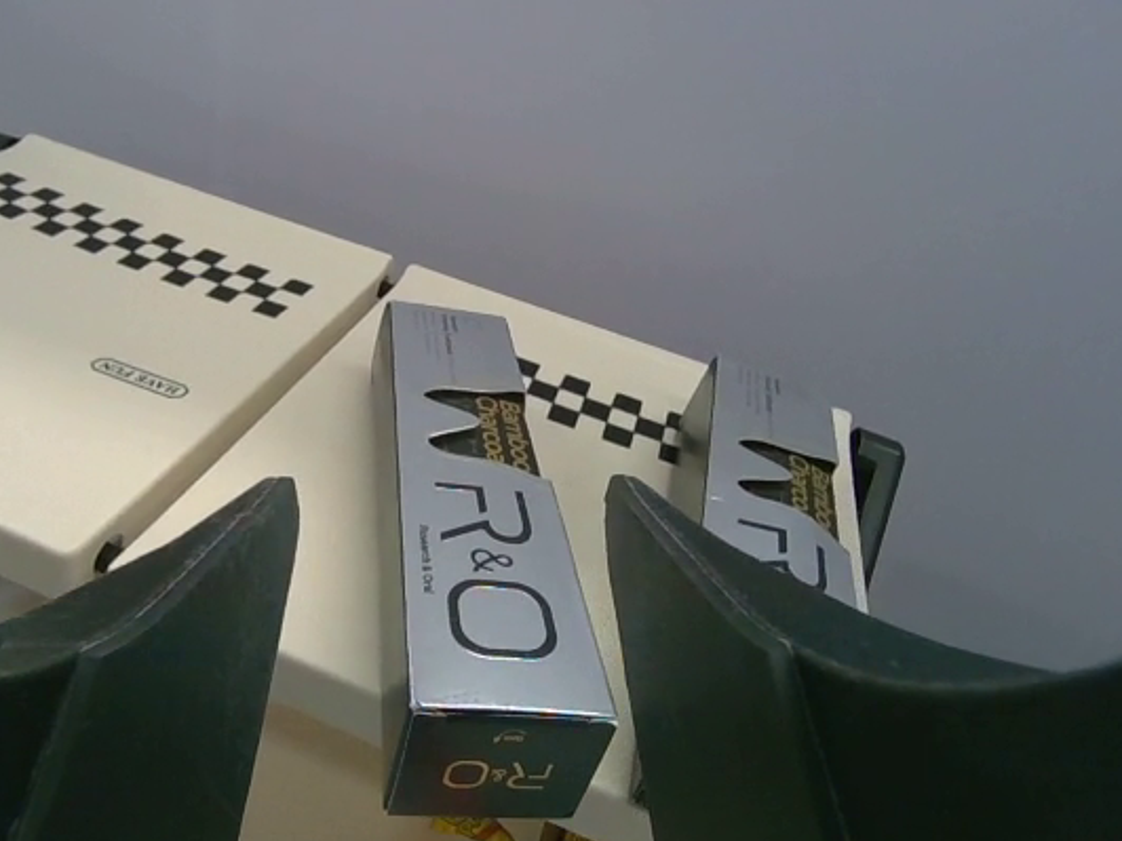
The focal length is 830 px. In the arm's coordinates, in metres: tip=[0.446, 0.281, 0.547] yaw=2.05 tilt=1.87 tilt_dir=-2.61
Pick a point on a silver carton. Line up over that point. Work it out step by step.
Silver carton: pixel (494, 707)
Spot straight below the gripper: (407, 680)
Gap right in the picture ≈ 0.019 m
Gap up in the picture ≈ -0.004 m
Picture right, in the arm's axes = (cos(yaw), sin(yaw)) = (cos(2.05), sin(2.05)) = (-0.461, 0.887)
Picture up, in the arm's axes = (-sin(yaw), cos(yaw)) = (-0.887, -0.461)
Move = gap right * picture right + gap up * picture up = 0.019 * (-0.461, 0.887) + (-0.004) * (-0.887, -0.461) = (-0.005, 0.019) m
New position = tip + move = (0.446, 0.281) + (-0.005, 0.019) = (0.441, 0.300) m
Distance to move = sqrt((-0.005)^2 + 0.019^2) = 0.01965 m
Lined up already (within 0.02 m)? 0.01965 < 0.02, so yes
